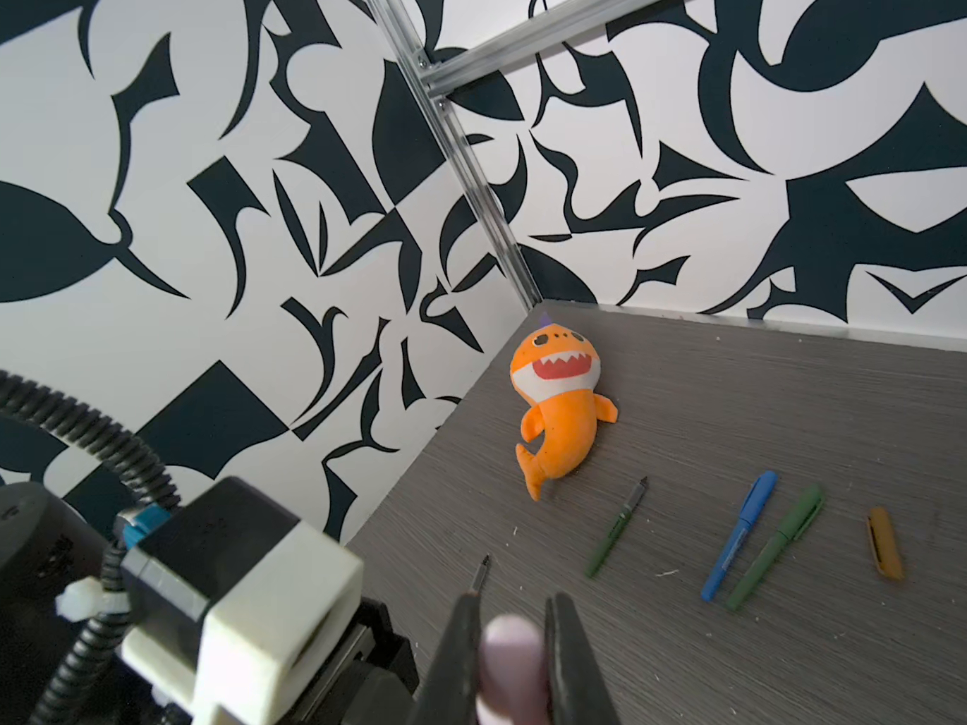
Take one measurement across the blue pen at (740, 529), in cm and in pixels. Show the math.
Real span ≈ 13.8 cm
Endpoints: (702, 599), (771, 472)
Apparent span = √((771 - 702)² + (599 - 472)²) = 145 px
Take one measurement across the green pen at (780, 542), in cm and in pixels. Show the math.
Real span ≈ 13.7 cm
Endpoints: (732, 610), (820, 489)
Apparent span = √((820 - 732)² + (610 - 489)²) = 150 px
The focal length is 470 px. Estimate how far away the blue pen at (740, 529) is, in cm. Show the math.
Distance = focal length × real span / apparent span = 470 × 13.8 / 145 = 44.7 cm
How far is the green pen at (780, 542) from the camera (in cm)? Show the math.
Distance = focal length × real span / apparent span = 470 × 13.7 / 150 = 42.9 cm
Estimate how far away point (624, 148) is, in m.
0.627
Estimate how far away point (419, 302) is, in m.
0.809
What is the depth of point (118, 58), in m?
0.512
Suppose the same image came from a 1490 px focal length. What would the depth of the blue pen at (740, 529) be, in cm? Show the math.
Distance = focal length × real span / apparent span = 1490 × 13.8 / 145 = 141.8 cm
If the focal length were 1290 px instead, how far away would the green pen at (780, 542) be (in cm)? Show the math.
Distance = focal length × real span / apparent span = 1290 × 13.7 / 150 = 117.8 cm
